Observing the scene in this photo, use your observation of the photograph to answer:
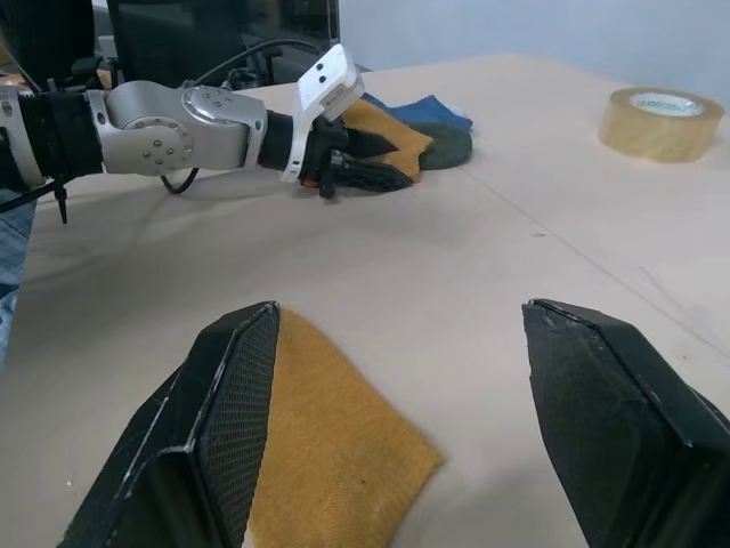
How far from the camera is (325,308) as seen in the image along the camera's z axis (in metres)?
0.29

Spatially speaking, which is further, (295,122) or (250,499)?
(295,122)

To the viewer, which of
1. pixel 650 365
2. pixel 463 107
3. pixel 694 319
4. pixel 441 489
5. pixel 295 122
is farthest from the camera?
pixel 463 107

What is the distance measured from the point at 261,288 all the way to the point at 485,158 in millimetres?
282

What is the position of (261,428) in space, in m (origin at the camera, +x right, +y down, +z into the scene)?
(-0.018, 0.029, 0.085)

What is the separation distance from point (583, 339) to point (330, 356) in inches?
7.43

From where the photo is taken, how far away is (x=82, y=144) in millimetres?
300

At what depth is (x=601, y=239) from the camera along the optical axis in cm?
34.2

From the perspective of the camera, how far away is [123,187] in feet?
1.36

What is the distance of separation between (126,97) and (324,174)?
0.15m

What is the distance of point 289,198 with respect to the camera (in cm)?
39.5

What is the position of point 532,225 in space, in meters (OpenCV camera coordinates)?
(0.140, -0.039, 0.358)

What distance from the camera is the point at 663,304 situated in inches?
11.20

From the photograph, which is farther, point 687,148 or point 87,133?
point 687,148

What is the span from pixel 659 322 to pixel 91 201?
0.45 meters

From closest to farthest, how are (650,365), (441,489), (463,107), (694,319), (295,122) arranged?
(650,365) < (441,489) < (694,319) < (295,122) < (463,107)

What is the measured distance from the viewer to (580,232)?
0.35 m

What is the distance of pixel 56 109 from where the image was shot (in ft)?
0.96

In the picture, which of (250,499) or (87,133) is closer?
(250,499)

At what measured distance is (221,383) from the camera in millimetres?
67

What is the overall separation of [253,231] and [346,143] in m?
0.11

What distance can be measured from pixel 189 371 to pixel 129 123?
0.954 feet

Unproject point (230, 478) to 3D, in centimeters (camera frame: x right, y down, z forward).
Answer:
(-1.9, 3.1, 6.8)
